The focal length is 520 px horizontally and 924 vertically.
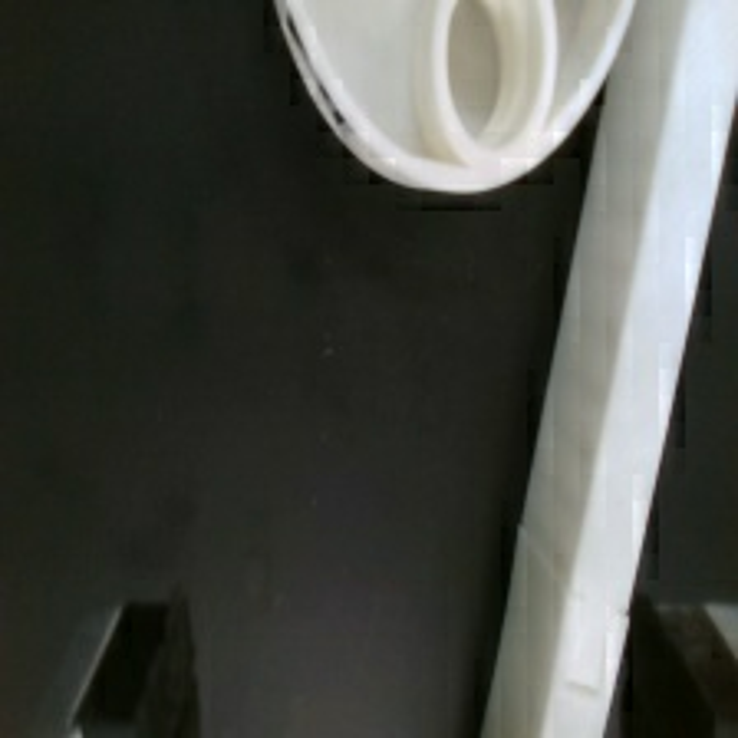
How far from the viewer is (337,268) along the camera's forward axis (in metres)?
0.157

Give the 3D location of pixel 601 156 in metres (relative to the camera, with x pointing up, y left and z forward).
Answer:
(0.036, -0.071, 0.164)

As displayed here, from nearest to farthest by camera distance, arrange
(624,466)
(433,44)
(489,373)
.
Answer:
(433,44) → (624,466) → (489,373)

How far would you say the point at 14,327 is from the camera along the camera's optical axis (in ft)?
0.463

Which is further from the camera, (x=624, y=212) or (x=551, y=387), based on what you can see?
(x=551, y=387)

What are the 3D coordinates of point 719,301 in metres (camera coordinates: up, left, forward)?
(0.012, -0.122, 0.185)

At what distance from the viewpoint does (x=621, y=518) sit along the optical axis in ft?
0.492

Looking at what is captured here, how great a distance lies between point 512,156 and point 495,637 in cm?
9.9

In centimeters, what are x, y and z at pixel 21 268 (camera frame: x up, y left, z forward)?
(1.4, 9.5, 14.0)

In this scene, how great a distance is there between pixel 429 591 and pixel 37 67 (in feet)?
0.469

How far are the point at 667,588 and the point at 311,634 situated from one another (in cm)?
13.3

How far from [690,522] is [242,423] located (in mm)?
163

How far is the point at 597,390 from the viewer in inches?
5.94

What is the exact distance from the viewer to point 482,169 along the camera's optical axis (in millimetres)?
130

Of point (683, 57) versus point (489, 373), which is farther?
point (489, 373)

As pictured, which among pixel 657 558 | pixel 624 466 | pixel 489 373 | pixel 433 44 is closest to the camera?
pixel 433 44

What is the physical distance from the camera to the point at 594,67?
0.135 meters

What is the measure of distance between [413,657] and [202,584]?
0.071m

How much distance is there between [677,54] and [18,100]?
0.568ft

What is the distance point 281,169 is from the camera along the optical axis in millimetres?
150

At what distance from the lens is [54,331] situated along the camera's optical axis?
0.143 m

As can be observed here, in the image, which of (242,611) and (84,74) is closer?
(84,74)

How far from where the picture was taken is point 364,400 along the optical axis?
0.536 ft
